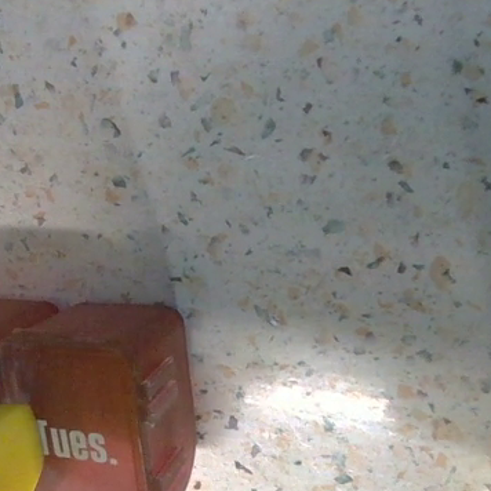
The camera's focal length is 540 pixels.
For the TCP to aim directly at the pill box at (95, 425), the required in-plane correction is 3.1 centimeters to the left and 0.2 centimeters up.
